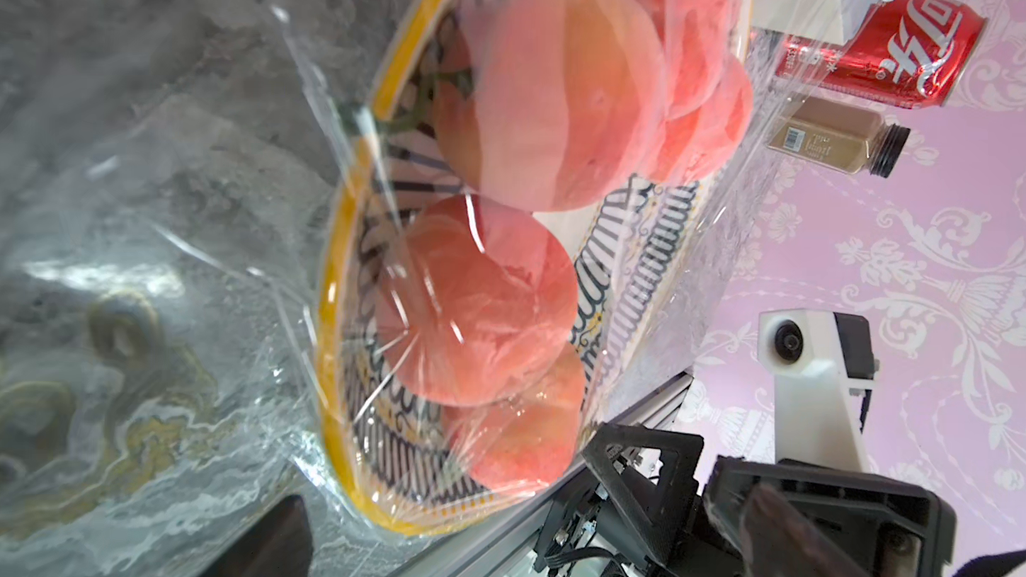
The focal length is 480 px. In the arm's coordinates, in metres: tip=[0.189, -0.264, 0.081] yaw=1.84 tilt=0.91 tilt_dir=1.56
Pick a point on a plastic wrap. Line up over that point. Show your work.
Plastic wrap: pixel (163, 342)
Going straight down, the gripper lands at: (329, 333)
Offset right in the image ≈ -0.031 m
Offset up in the image ≈ 0.024 m
Image right, in the arm's axes = (cos(yaw), sin(yaw)) = (cos(1.84), sin(1.84)) = (-0.266, 0.964)
Image up, in the arm's axes = (-sin(yaw), cos(yaw)) = (-0.964, -0.266)
Move = offset right × image right + offset up × image up = -0.031 × (-0.266, 0.964) + 0.024 × (-0.964, -0.266) = (-0.015, -0.036) m
New position = tip + move = (0.189, -0.264) + (-0.015, -0.036) = (0.174, -0.300) m
Distance to move = √((-0.015)² + (-0.036)²) = 0.039 m
Lined up before moving (within 0.02 m)? 0.039 ≥ 0.02, so no
